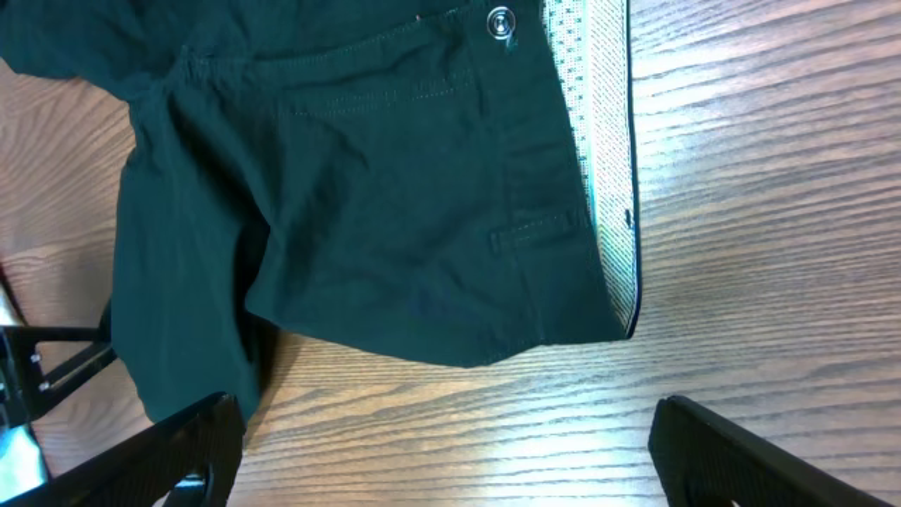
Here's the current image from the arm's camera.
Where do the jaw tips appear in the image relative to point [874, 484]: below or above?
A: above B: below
A
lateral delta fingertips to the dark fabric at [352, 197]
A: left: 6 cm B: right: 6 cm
A
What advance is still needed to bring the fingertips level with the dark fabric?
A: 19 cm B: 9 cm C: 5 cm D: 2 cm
A
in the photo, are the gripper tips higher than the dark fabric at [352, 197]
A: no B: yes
A
